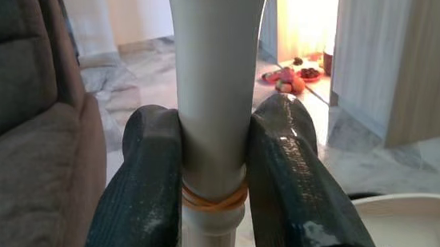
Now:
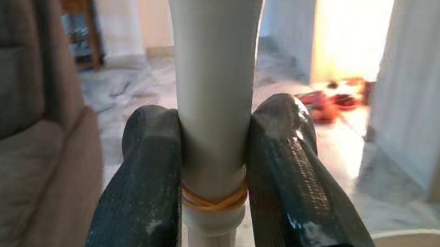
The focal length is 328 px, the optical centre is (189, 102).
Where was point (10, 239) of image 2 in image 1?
[67, 186]
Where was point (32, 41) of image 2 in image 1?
[41, 32]
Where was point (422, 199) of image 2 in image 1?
[381, 146]
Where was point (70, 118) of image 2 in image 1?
[78, 102]
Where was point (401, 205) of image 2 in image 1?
[365, 152]
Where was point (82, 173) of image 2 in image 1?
[97, 148]
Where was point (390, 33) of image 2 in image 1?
[342, 8]
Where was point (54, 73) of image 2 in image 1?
[62, 61]
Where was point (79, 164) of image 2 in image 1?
[93, 139]
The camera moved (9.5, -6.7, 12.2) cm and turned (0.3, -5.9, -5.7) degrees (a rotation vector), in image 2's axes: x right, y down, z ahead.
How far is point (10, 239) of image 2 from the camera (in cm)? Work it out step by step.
Same point in image 1: (67, 186)
Lens distortion: small
Without the rotation = (67, 186) rotated by (-0.3, 5.9, 5.7) degrees = (97, 175)
Parallax in x = 97 - 10 = 87 px
Pixels from centre = 97 - 189 = -92 px
Depth = (focal length × move right - pixels from centre × move ahead) / parallax = (328 × 9.5 - (-92) × 12.2) / 87 = (3116 - (-1122.4)) / 87 = 4238.4 / 87 = 48.7 cm
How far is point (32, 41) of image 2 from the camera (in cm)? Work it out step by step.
Same point in image 1: (41, 32)
Lens distortion: small
Without the rotation = (41, 32) rotated by (-0.3, 5.9, 5.7) degrees = (87, 24)
Parallax in x = 87 - 32 = 55 px
Pixels from centre = 87 - 189 = -102 px
Depth = (focal length × move right - pixels from centre × move ahead) / parallax = (328 × 9.5 - (-102) × 12.2) / 55 = (3116 - (-1244.4)) / 55 = 4360.4 / 55 = 79.3 cm
